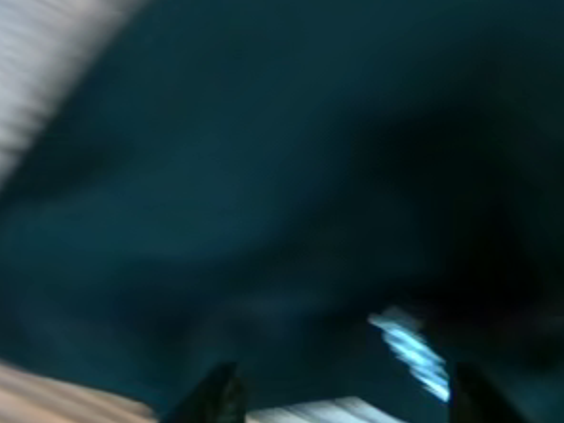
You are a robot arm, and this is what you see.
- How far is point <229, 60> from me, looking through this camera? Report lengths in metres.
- around 0.169 m
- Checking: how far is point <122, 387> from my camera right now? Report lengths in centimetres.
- around 20.4 cm
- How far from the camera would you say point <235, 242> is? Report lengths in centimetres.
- around 19.1 cm
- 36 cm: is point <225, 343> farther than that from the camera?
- nope
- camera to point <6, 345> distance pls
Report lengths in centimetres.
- around 19.3 cm
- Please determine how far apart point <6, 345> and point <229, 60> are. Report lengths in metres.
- around 0.106 m
